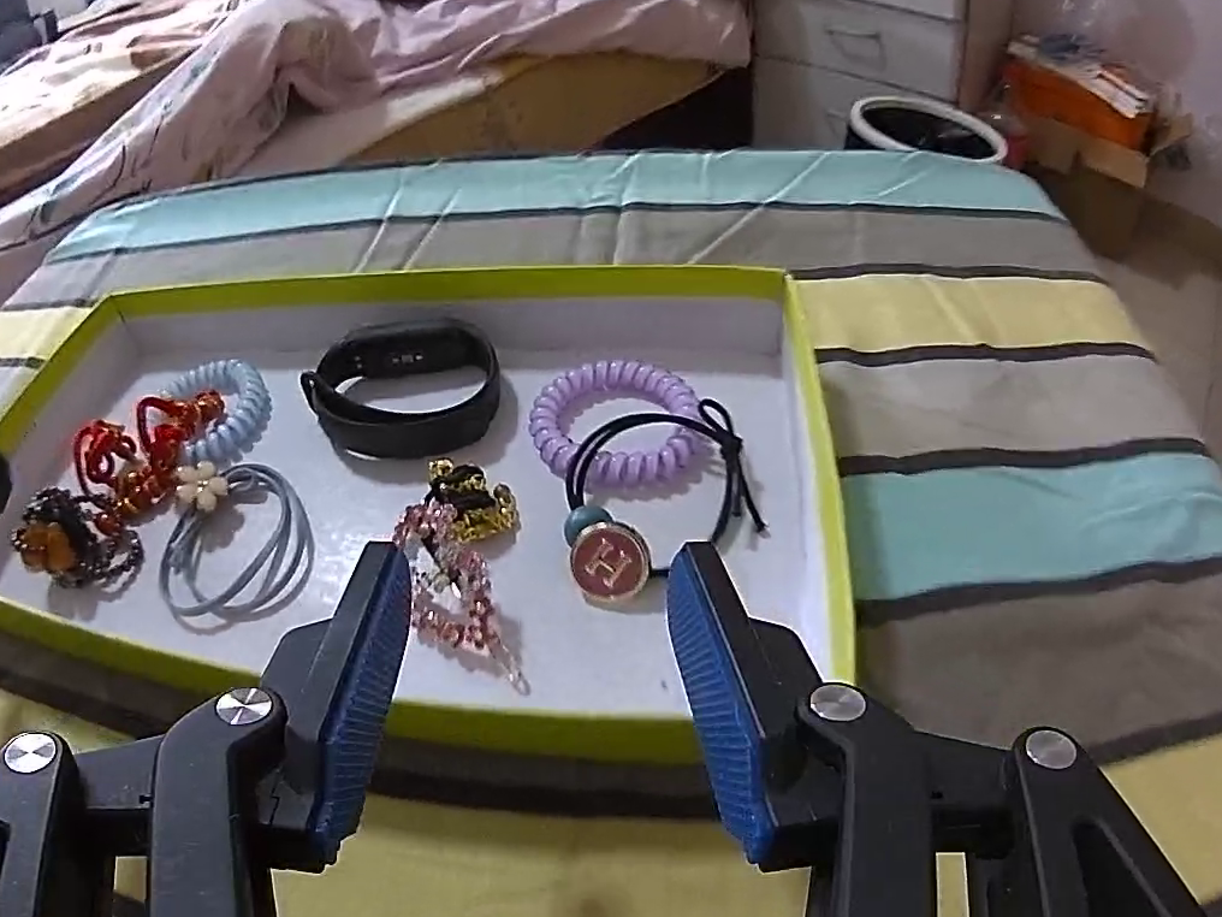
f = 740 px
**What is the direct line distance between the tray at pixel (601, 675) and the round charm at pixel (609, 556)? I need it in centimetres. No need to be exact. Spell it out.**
Three centimetres

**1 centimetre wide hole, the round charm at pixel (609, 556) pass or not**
No

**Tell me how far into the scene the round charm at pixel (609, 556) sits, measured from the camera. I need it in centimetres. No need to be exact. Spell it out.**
Eighteen centimetres

